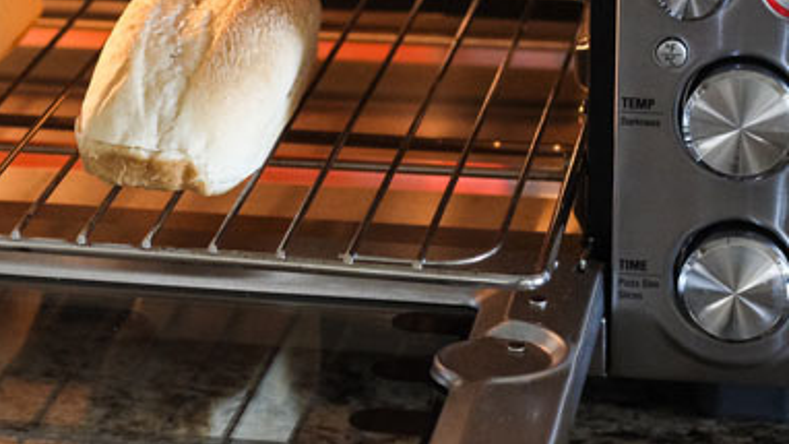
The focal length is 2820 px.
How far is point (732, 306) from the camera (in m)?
1.001
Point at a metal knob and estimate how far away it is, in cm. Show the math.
Pixel: (736, 286)
Edges: (678, 275), (787, 296)
Size in pixels = √((787 − 678)² + (296 − 275)²) = 111 px
Actual size ≈ 3.9 cm
Distance from the camera = focal length × actual size / size in pixels = 2820 × 3.9 / 111 = 99.1 cm
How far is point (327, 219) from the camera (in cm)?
111.2
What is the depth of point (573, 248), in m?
1.030
